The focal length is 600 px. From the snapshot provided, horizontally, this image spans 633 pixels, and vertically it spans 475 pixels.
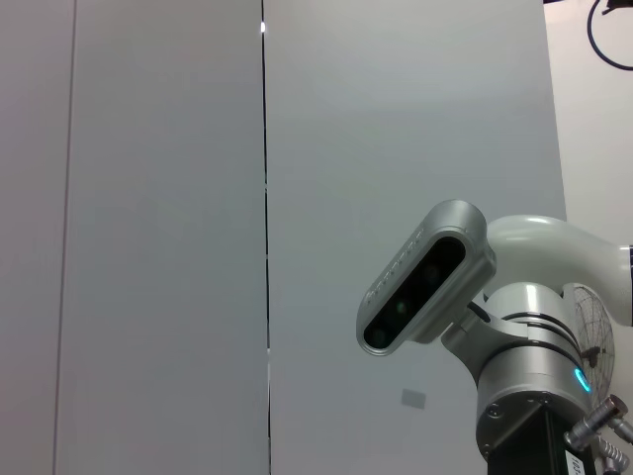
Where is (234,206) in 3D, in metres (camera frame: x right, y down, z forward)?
(-0.104, -0.047, 0.831)

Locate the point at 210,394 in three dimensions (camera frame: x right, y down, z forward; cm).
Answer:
(-12.2, 18.9, 74.0)

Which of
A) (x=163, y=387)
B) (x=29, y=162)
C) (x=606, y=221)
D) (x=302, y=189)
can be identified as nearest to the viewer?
(x=29, y=162)

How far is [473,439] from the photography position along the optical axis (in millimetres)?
754

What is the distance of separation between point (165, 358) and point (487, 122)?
0.502 meters

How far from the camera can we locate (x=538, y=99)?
778mm

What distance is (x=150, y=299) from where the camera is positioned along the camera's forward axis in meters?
0.669

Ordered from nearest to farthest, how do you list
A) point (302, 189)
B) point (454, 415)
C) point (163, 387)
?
point (163, 387) < point (454, 415) < point (302, 189)

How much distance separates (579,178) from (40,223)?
1.509 metres

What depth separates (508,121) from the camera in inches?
30.96

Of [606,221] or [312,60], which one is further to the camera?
[606,221]

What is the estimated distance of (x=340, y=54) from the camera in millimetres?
887

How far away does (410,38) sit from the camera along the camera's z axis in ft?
2.794

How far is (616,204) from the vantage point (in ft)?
5.418

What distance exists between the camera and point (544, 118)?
0.773 m

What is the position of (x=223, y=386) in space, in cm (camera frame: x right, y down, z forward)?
(-11.0, 18.6, 76.5)

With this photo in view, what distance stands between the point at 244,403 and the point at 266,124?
409mm

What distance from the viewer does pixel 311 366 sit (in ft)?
2.736

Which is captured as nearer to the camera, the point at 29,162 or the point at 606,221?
the point at 29,162

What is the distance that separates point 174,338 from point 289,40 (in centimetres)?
49.1

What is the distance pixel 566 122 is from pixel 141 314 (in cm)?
144.5

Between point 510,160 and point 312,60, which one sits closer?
point 510,160

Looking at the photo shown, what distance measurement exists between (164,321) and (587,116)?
1437 millimetres
